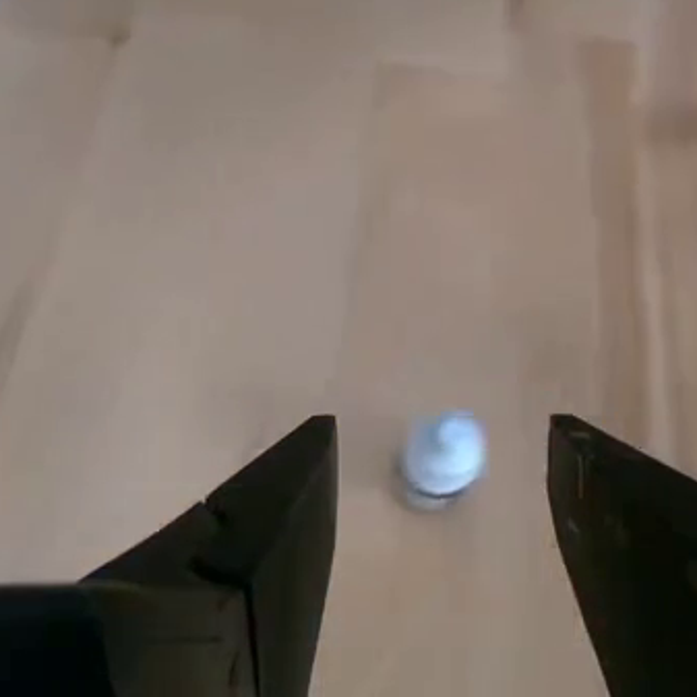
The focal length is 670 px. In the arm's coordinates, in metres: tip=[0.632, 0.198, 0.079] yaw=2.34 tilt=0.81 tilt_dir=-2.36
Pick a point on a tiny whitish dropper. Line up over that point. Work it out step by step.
Tiny whitish dropper: at (441, 456)
Going straight down, the gripper lands at: (435, 489)
Gap right in the image ≈ 0.001 m
Gap up in the image ≈ 0.005 m
Image right, in the arm's axes = (cos(yaw), sin(yaw)) = (cos(2.34), sin(2.34)) = (-0.696, 0.718)
Image up, in the arm's axes = (-sin(yaw), cos(yaw)) = (-0.718, -0.696)
Move = gap right × image right + gap up × image up = 0.001 × (-0.696, 0.718) + 0.005 × (-0.718, -0.696) = (-0.004, -0.003) m
New position = tip + move = (0.632, 0.198) + (-0.004, -0.003) = (0.628, 0.195) m
Distance to move = √((-0.004)² + (-0.003)²) = 0.005 m
Lined up before moving (within 0.02 m)? 0.005 < 0.02, so yes
